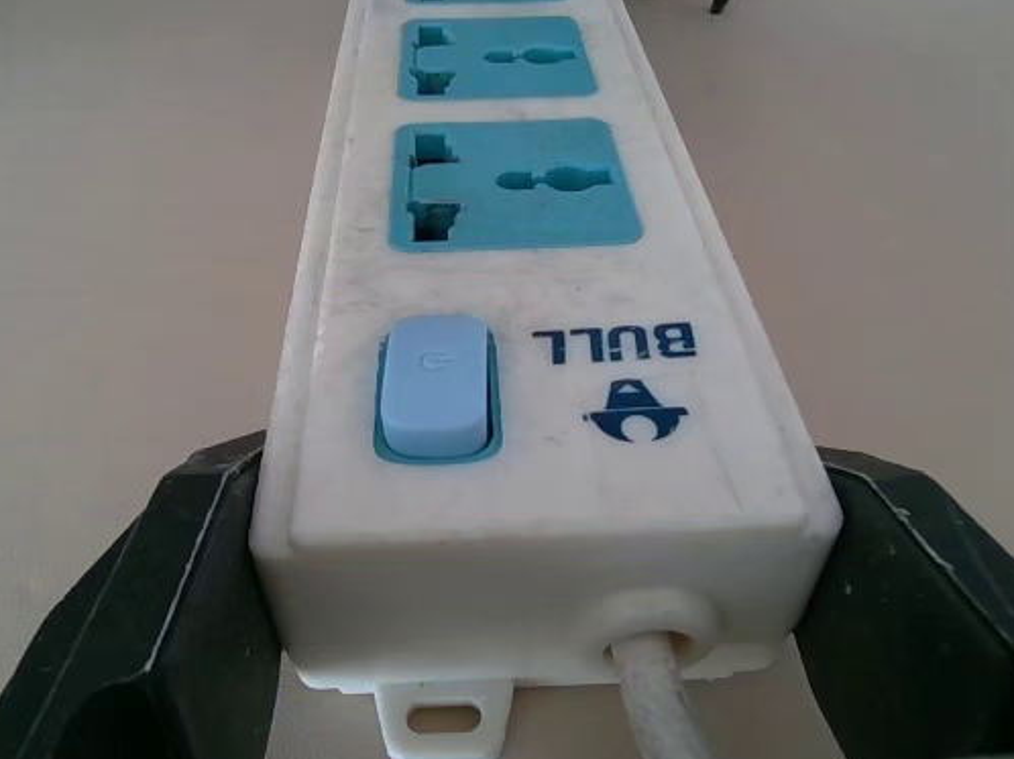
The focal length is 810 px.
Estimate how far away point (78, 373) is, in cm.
14.3
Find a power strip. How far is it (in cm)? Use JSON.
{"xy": [542, 454], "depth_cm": 7.7}
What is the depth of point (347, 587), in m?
0.075
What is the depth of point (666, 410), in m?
0.081
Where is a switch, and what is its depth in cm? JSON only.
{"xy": [434, 403], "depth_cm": 7.9}
